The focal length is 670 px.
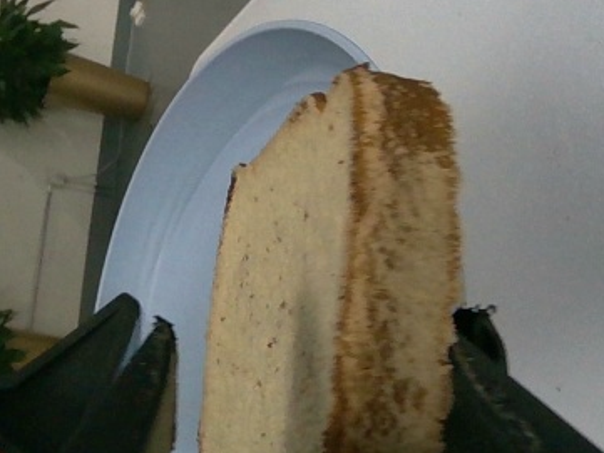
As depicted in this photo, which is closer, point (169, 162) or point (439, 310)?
point (439, 310)

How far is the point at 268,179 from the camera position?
0.455 feet

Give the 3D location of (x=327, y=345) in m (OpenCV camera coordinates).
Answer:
(0.003, 0.016, 0.095)

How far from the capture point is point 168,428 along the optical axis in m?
0.090

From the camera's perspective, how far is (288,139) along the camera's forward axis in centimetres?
13.1

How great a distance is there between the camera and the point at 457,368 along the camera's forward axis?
9.0 cm

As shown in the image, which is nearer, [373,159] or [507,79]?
[373,159]

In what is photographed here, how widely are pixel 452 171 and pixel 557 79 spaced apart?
43.3cm

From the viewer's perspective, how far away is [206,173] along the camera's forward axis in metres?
0.287

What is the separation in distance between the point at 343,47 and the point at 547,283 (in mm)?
349

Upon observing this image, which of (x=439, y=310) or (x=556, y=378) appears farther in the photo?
(x=556, y=378)

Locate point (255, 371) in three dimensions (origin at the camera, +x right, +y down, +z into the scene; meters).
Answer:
(-0.009, 0.028, 0.129)

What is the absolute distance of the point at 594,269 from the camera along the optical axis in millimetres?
444

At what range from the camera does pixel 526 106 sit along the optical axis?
1.670 ft

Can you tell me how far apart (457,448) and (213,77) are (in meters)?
0.188

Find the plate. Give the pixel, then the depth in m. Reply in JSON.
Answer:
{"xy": [178, 209], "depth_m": 0.302}

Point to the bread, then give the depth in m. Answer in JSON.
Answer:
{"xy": [340, 326], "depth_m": 0.092}

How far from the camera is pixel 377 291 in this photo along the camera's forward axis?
0.092 m

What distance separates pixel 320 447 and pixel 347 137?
44 mm
